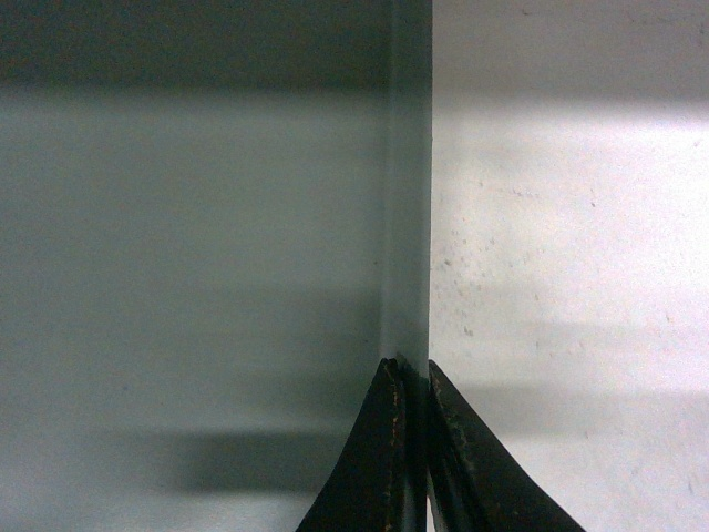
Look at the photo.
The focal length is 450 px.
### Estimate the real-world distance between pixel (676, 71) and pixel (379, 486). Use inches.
Looks like 6 in.

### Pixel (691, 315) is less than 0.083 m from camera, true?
Nope.

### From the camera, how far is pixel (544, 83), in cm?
It's about 12 cm away.

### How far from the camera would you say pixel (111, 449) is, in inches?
I'd say 4 in.

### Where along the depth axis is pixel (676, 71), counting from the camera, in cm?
The camera is 13 cm from pixel (676, 71).

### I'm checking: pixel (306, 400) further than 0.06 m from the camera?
Yep.

